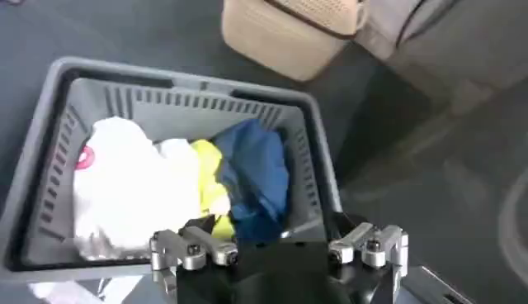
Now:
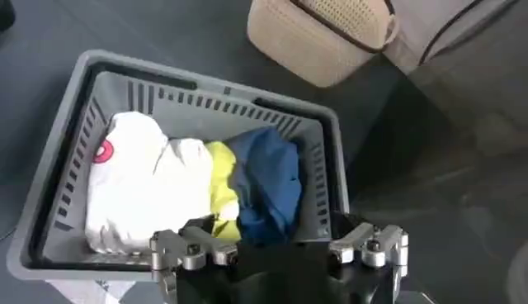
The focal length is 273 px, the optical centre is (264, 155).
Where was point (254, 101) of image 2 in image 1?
[232, 93]
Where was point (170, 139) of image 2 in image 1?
[155, 142]
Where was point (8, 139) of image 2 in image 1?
out of view
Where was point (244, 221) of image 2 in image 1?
[236, 215]
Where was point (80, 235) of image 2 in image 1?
[69, 244]
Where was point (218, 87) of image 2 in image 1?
[194, 83]
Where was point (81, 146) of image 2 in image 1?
[61, 153]
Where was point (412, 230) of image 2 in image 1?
[403, 203]
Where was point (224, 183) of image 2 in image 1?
[212, 180]
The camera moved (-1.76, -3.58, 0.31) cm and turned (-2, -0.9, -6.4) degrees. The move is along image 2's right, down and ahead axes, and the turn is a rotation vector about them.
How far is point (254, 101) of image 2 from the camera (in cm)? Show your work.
Match in image 1: (232, 93)
Lens distortion: small
With the camera's turn undone = (232, 93) rotated by (2, 0.9, 6.4) degrees = (244, 80)
Parallax in y = 80 − 101 = -21 px
Pixels from centre = 80 − 155 = -75 px
Depth = (focal length × move down − pixels from centre × move ahead) ÷ parallax = (273 × (-3.58) − (-75) × 0.31) ÷ (-21) = (-977.34 − (-23.25)) ÷ (-21) = -954.09 ÷ (-21) = 45.4 cm
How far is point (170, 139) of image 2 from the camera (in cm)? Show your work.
Match in image 1: (155, 142)
Lens distortion: small
With the camera's turn undone = (155, 142) rotated by (2, 0.9, 6.4) degrees = (162, 121)
Parallax in y = 121 − 139 = -18 px
Pixels from centre = 121 − 155 = -34 px
Depth = (focal length × move down − pixels from centre × move ahead) ÷ parallax = (273 × (-3.58) − (-34) × 0.31) ÷ (-18) = (-977.34 − (-10.54)) ÷ (-18) = -966.8 ÷ (-18) = 53.7 cm
